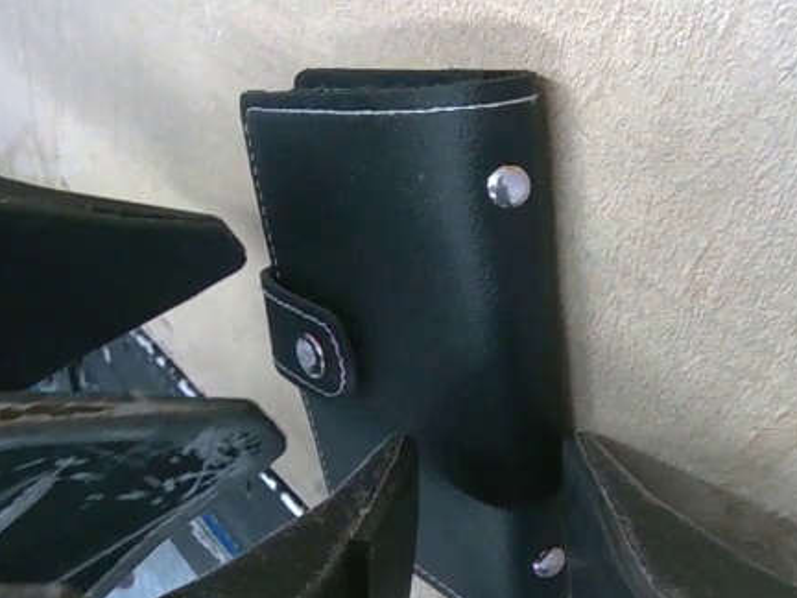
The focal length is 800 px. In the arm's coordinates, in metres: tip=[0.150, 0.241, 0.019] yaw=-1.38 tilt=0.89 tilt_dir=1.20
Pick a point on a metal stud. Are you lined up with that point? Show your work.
Metal stud: at (508, 181)
Going straight down, the gripper lands at: (489, 447)
Error right in the image ≈ 0.006 m
Error up in the image ≈ 0.051 m
Image right, in the arm's axes = (cos(yaw), sin(yaw)) = (cos(-1.38), sin(-1.38)) = (0.190, -0.982)
Image up, in the arm's axes = (-sin(yaw), cos(yaw)) = (0.982, 0.190)
Move = error right · image right + error up · image up = 0.006 · (0.190, -0.982) + 0.051 · (0.982, 0.190) = (0.051, 0.004) m
Target = tip + move = (0.150, 0.241) + (0.051, 0.004) = (0.201, 0.245) m
Length of the move = √(0.051² + 0.004²) = 0.051 m
Lined up (within 0.02 m)? 0.051 ≥ 0.02, so no
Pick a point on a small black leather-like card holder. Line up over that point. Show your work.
Small black leather-like card holder: at (399, 157)
Going straight down, the gripper lands at: (489, 447)
Error right in the image ≈ -0.011 m
Error up in the image ≈ 0.053 m
Image right, in the arm's axes = (cos(yaw), sin(yaw)) = (cos(-1.38), sin(-1.38)) = (0.190, -0.982)
Image up, in the arm's axes = (-sin(yaw), cos(yaw)) = (0.982, 0.190)
Move = error right · image right + error up · image up = -0.011 · (0.190, -0.982) + 0.053 · (0.982, 0.190) = (0.050, 0.021) m
Target = tip + move = (0.150, 0.241) + (0.050, 0.021) = (0.200, 0.262) m
Length of the move = √(0.050² + 0.021²) = 0.054 m
Lined up to begin with (within 0.02 m)? 0.054 ≥ 0.02, so no
